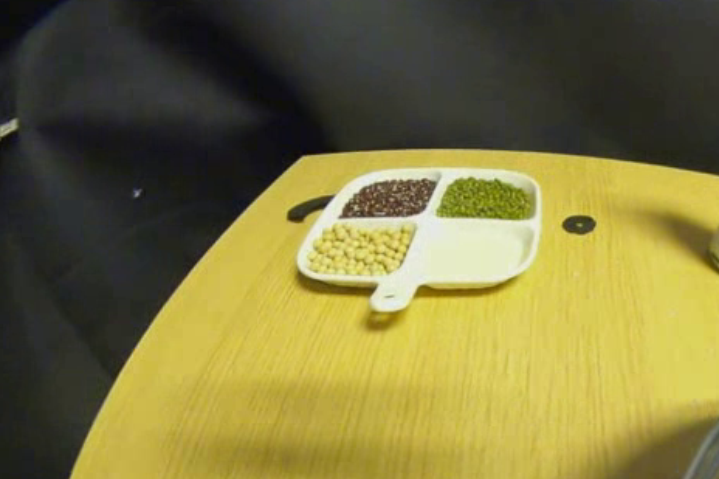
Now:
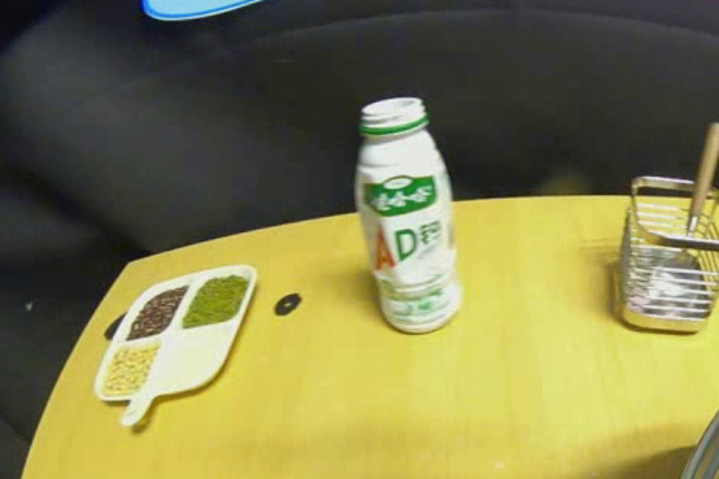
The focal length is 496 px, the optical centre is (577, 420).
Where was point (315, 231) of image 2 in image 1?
[568, 165]
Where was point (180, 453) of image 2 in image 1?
[475, 365]
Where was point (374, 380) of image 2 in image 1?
out of view
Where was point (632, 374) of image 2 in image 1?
out of view
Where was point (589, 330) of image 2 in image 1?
out of view
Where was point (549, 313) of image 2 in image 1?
out of view
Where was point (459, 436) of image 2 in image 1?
out of view
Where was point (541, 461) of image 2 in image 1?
out of view
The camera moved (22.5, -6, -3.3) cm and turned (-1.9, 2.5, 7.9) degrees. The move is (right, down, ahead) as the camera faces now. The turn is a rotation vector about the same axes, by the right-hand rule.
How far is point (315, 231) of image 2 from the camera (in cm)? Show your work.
In image 1: (568, 165)
Lens distortion: too large to triangulate
Depth ≈ 45.4 cm
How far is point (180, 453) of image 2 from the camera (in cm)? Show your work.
In image 1: (475, 365)
Lens distortion: too large to triangulate
Depth ≈ 28.1 cm
